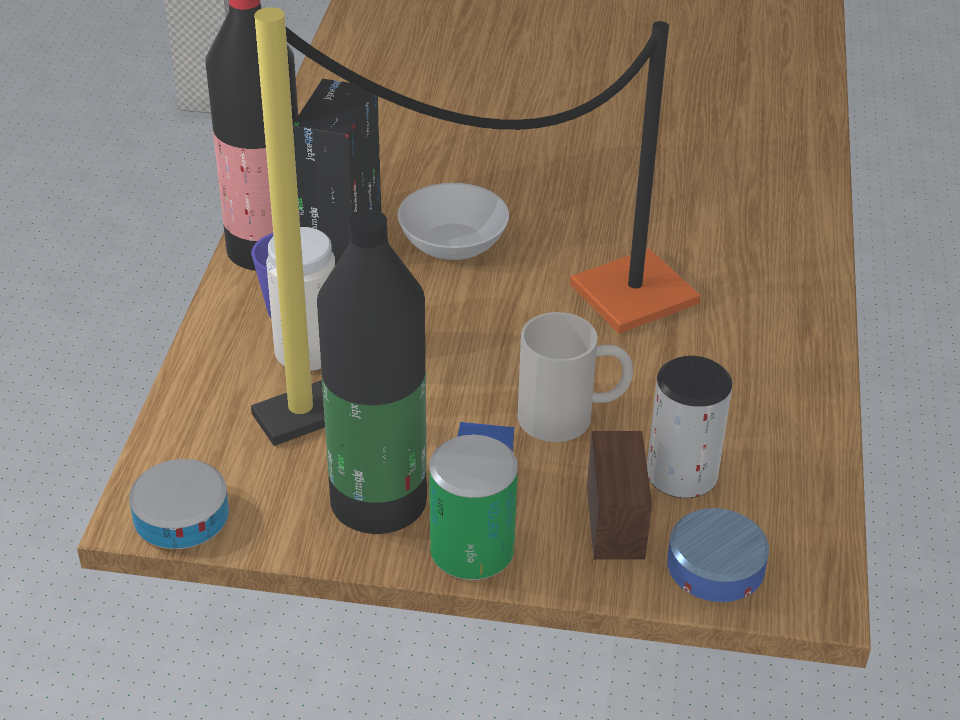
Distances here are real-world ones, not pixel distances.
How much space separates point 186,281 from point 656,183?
128.8 cm

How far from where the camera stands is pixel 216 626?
2296mm

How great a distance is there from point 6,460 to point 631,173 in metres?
1.22

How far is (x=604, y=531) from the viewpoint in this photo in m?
1.38

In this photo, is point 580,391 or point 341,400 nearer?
point 341,400

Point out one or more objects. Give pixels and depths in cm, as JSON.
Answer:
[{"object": "can", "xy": [179, 503], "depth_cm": 140.0}]

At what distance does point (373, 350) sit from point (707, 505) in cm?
36.7

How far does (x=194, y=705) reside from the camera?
2191 millimetres

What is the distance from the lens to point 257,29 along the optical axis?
1.26 meters

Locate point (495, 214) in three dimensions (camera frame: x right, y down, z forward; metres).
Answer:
(0.017, -0.159, 1.752)

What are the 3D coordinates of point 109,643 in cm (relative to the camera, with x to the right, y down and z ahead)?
(-52.6, 40.2, 227.0)

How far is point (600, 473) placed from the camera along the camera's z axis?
1.39m

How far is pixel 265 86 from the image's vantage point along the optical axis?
128.7 centimetres

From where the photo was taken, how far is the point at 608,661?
2.26m

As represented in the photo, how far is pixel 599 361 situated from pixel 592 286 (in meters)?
0.10

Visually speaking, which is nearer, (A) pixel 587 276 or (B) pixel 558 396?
(B) pixel 558 396

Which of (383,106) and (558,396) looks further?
(383,106)

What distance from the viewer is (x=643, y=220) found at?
161.5cm
